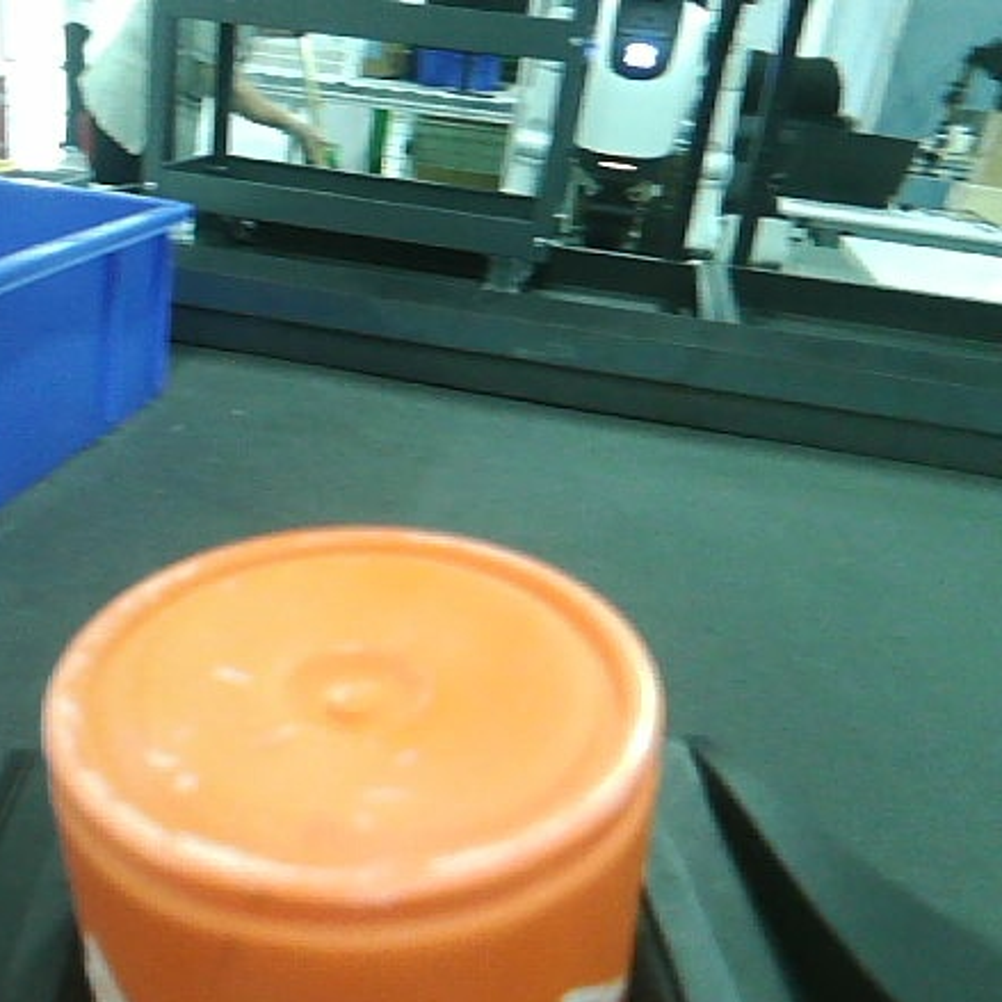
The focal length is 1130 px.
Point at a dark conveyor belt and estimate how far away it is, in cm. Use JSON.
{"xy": [802, 594], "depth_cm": 77.6}
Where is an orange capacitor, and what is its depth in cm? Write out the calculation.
Pixel: (357, 800)
Endpoints: (55, 811), (653, 811)
Size in the image = 653 - 55 = 598 px
Actual size ≈ 4.0 cm
Distance from the camera = focal length × actual size / size in the image = 1130 × 4.0 / 598 = 7.6 cm
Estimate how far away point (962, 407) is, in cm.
101.6
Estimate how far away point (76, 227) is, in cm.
95.7
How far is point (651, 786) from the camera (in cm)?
7.7
